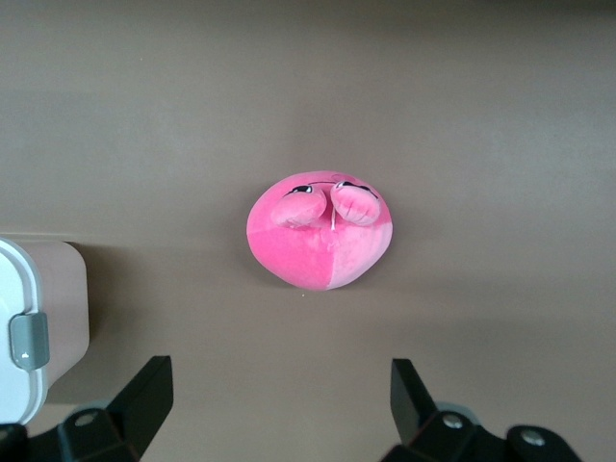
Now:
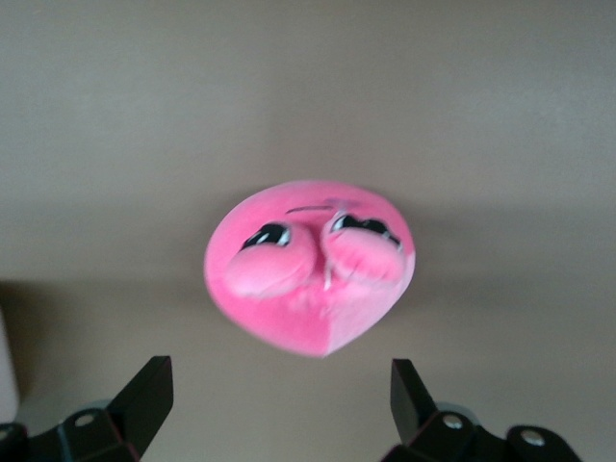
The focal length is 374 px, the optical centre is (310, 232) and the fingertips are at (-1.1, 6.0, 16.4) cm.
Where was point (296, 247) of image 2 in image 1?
[316, 194]
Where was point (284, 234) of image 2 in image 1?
[309, 188]
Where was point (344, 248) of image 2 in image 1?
[343, 195]
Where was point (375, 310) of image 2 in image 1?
[363, 253]
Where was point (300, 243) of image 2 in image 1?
[318, 192]
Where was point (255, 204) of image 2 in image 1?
[284, 184]
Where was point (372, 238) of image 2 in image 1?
[360, 190]
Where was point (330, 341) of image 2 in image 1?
[333, 269]
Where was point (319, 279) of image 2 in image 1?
[328, 222]
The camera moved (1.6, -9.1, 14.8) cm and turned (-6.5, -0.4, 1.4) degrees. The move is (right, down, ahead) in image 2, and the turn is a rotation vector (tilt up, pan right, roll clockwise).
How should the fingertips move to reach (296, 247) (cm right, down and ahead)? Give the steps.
In image 1: (316, 194)
Lens distortion: small
With the camera's turn undone = (316, 194) rotated by (6.5, 0.4, -1.4) degrees = (317, 150)
Shift in y = 150 − 247 = -97 px
Pixels from centre = 150 − 232 = -82 px
Depth = (focal length × move down − pixels from centre × move ahead) / shift = (374 × (-9.1) − (-82) × 14.8) / (-97) = (-3403.4 − (-1213.6)) / (-97) = -2189.8 / (-97) = 22.6 cm
Right of the camera = (x − centre x) × depth / focal length = (296 − 310) × 22.6 / 374 = -0.8 cm
Down from the camera = (y − centre y) × depth / focal length = (247 − 232) × 22.6 / 374 = 0.9 cm
From the fingertips = (right, down, depth) − fingertips = (-0.8, 0.9, 22.6) − (-1.1, 6.0, 16.4) = (0.3, -5.1, 6.2) cm
Between the fingers? no
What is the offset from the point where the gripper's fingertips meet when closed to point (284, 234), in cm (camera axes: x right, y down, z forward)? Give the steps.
In image 1: (309, 188)
Lens distortion: small
With the camera's turn undone = (309, 188) rotated by (6.5, 0.4, -1.4) degrees = (310, 144)
Shift in y = 144 − 234 = -90 px
Pixels from centre = 144 − 232 = -88 px
Depth = (focal length × move down − pixels from centre × move ahead) / shift = (374 × (-9.1) − (-88) × 14.8) / (-90) = (-3403.4 − (-1302.4)) / (-90) = -2101 / (-90) = 23.3 cm
Right of the camera = (x − centre x) × depth / focal length = (284 − 310) × 23.3 / 374 = -1.6 cm
Down from the camera = (y − centre y) × depth / focal length = (234 − 232) × 23.3 / 374 = 0.1 cm
From the fingertips = (right, down, depth) − fingertips = (-1.6, 0.1, 23.3) − (-1.1, 6.0, 16.4) = (-0.5, -5.9, 6.9) cm
Between the fingers? no
